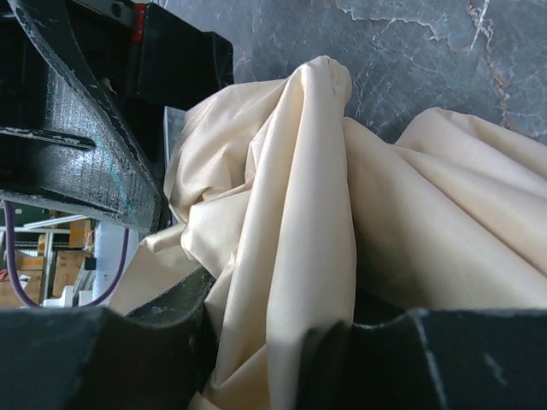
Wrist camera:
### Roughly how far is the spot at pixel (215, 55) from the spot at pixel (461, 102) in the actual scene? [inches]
~5.7 inches

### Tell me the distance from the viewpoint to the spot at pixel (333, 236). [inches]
~2.8 inches

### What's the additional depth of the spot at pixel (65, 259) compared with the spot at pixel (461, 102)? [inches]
~122.0 inches

